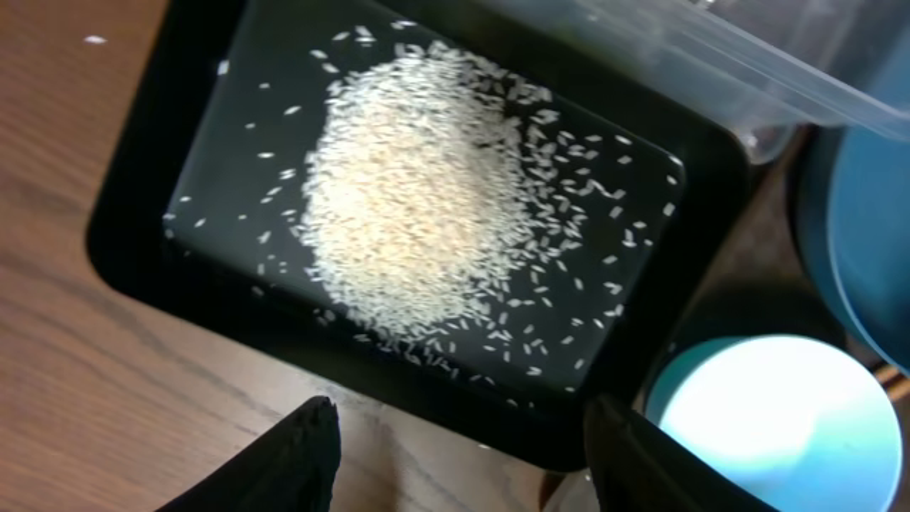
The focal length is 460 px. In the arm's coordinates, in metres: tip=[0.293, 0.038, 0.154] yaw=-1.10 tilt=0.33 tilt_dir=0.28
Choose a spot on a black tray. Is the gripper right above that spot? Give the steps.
Black tray: at (196, 285)
Where the gripper would land: (438, 279)
Gap right in the picture ~ -0.130 m
Gap up in the picture ~ -0.004 m
Picture right, in the arm's axes = (cos(yaw), sin(yaw)) = (cos(-1.10), sin(-1.10)) = (0.454, -0.891)
Picture up, in the arm's axes = (-sin(yaw), cos(yaw)) = (0.891, 0.454)
Move = gap right * picture right + gap up * picture up = -0.130 * (0.454, -0.891) + (-0.004) * (0.891, 0.454) = (-0.063, 0.114) m
New position = tip + move = (0.293, 0.038) + (-0.063, 0.114) = (0.230, 0.152) m
Length of the move = sqrt((-0.063)**2 + 0.114**2) = 0.130 m
Lined up (within 0.02 m)? 0.130 >= 0.02, so no
